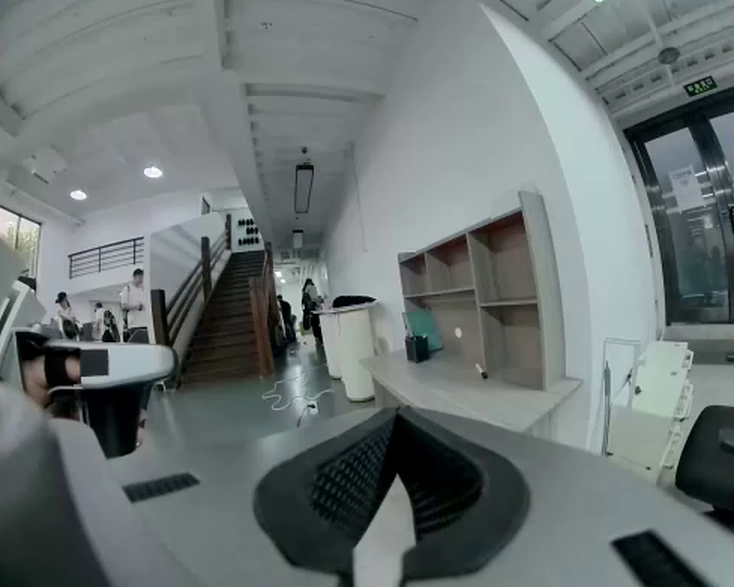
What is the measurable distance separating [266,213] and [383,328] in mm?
2833

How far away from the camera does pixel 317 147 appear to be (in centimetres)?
236.3

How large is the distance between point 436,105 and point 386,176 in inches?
28.54

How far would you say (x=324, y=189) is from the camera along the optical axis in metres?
3.329

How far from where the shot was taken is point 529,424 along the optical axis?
15.72 inches

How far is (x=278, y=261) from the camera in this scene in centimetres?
508.5

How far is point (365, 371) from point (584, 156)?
1730mm

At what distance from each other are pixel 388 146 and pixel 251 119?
1.359 m

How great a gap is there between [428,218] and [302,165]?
1684 millimetres

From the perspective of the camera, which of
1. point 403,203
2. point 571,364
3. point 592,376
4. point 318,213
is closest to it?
point 592,376

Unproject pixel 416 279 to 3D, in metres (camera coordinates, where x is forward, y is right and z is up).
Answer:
(1.368, 0.303, 0.084)

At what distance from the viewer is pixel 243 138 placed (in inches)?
74.87

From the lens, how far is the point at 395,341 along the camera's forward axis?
6.194ft

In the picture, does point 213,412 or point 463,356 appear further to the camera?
point 213,412

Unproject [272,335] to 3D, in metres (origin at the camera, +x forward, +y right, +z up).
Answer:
(4.092, -1.763, -0.767)

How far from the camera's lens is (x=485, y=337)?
74.9 centimetres

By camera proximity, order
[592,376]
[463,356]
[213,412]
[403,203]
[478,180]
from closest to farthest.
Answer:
[592,376] < [478,180] < [463,356] < [403,203] < [213,412]

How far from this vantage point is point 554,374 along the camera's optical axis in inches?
20.25

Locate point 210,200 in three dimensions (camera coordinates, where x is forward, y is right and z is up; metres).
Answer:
(4.494, -3.526, 2.062)

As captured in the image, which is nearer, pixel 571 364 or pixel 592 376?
pixel 592 376

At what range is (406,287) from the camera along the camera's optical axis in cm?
134.4

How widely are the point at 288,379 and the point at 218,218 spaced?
4.783 meters

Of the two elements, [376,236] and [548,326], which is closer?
[548,326]
